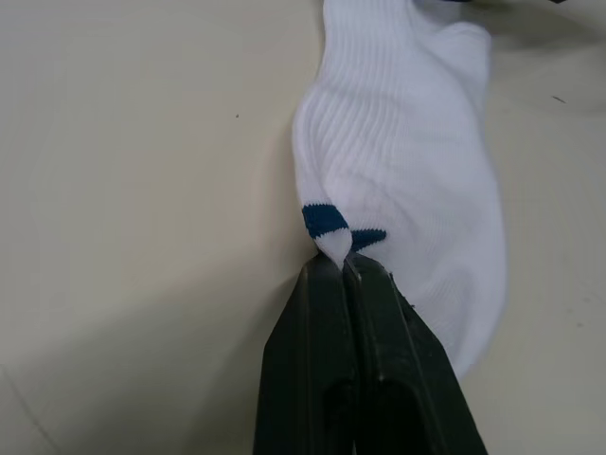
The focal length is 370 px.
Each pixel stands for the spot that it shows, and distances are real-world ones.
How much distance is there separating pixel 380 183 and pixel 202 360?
2.67 inches

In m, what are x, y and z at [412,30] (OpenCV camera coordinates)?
(0.050, -0.086, 0.167)

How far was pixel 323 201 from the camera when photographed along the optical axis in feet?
0.333

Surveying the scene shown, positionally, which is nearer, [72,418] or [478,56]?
[72,418]

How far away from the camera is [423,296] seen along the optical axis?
0.098 metres

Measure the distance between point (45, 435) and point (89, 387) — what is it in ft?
0.036

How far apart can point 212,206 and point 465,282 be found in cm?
7.4

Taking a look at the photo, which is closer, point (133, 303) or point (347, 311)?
point (347, 311)

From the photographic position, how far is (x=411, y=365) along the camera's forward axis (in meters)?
0.058

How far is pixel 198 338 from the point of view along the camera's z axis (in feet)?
0.299

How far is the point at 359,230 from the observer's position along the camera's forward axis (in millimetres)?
101

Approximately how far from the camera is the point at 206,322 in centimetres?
9.3

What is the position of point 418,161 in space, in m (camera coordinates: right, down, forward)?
(0.037, -0.020, 0.119)

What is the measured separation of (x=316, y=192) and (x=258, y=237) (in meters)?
0.020

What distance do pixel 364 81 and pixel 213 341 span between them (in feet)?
0.348

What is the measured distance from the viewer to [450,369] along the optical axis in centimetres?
6.1

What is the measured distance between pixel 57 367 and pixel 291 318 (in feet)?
0.186

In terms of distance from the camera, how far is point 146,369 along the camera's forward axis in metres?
0.086

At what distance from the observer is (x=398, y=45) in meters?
0.158

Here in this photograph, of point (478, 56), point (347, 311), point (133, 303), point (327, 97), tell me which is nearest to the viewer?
point (347, 311)

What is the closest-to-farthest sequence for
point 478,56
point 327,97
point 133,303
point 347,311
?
point 347,311
point 133,303
point 327,97
point 478,56

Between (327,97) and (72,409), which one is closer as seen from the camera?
(72,409)

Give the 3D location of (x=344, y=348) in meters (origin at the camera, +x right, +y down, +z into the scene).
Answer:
(0.007, 0.020, 0.060)
